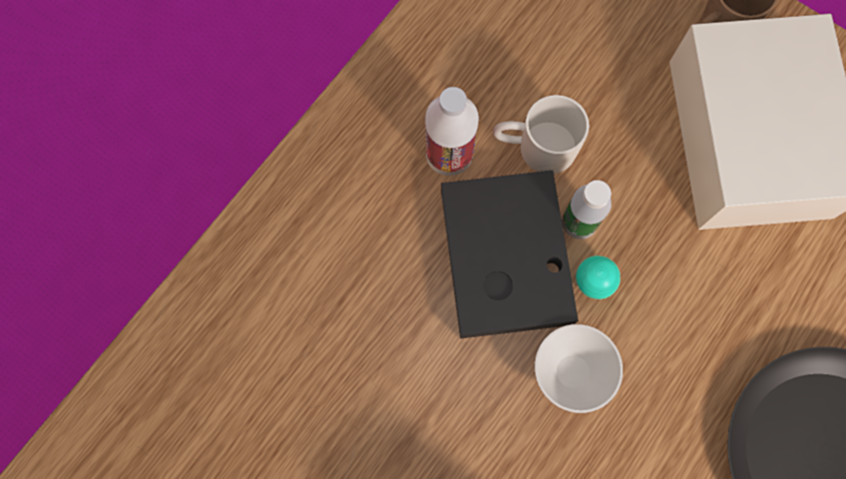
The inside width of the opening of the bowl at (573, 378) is 98 mm.
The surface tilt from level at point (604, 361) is 54 deg.
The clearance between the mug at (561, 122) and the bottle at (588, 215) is 46 mm.
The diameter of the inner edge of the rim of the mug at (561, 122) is 72 mm.
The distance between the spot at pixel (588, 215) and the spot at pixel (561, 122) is 170 mm.
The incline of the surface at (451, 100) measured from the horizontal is 0 deg.
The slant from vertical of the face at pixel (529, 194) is 90 deg.
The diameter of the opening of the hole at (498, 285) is 37 mm.
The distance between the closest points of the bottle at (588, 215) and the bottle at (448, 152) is 137 mm.
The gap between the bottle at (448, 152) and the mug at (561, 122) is 25 mm.
